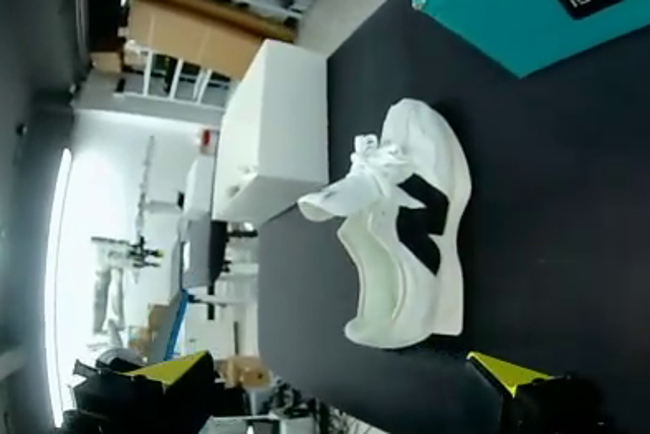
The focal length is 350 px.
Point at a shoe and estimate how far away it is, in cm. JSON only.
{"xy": [402, 192], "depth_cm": 35.7}
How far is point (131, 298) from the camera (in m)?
3.736
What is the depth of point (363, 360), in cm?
50.9
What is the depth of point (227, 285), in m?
3.570
